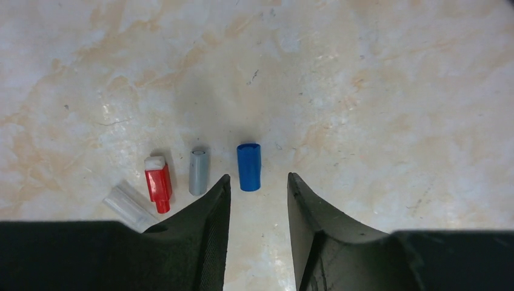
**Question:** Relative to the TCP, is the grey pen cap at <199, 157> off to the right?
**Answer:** nope

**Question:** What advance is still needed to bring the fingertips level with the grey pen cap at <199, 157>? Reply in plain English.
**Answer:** Depth-wise, along the approach, the grey pen cap at <199, 157> lies in front of the fingers by 26 millimetres.

